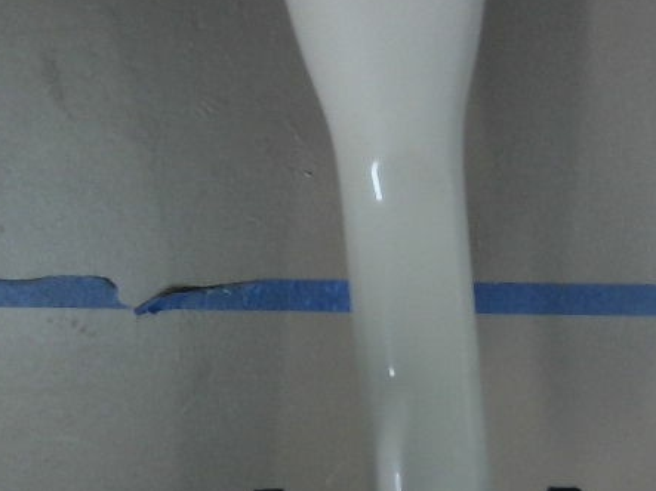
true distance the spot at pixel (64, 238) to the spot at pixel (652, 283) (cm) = 16.5
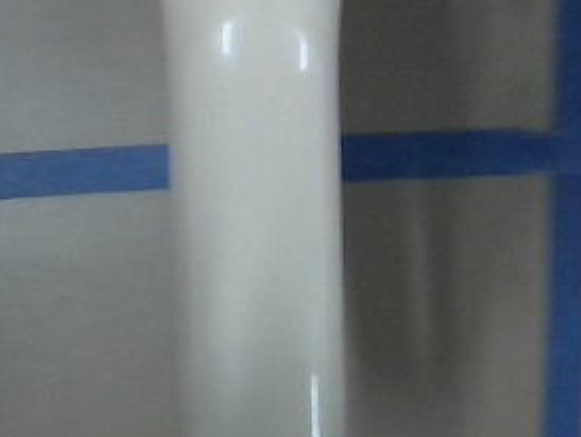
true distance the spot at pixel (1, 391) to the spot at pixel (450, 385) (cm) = 10.0
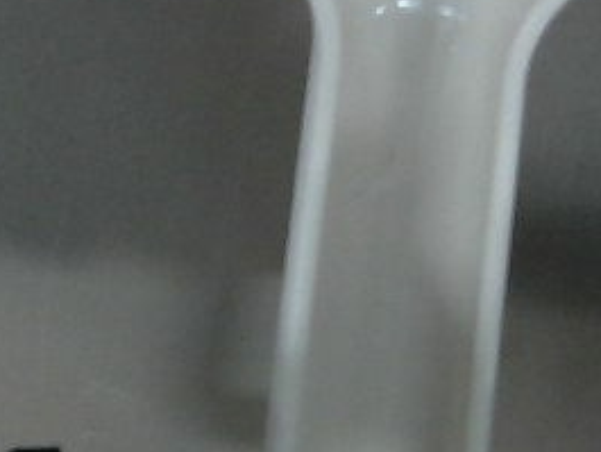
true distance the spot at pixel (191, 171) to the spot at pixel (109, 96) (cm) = 2.2
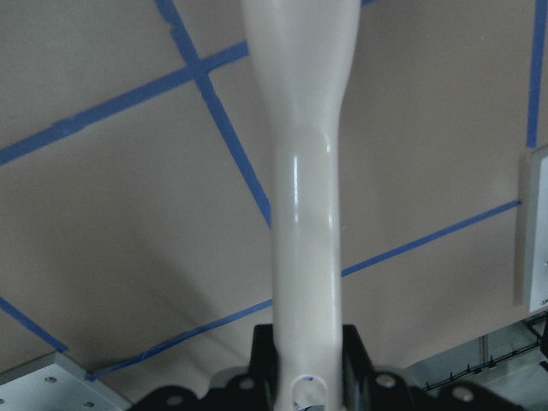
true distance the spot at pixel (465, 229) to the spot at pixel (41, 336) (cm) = 42.8
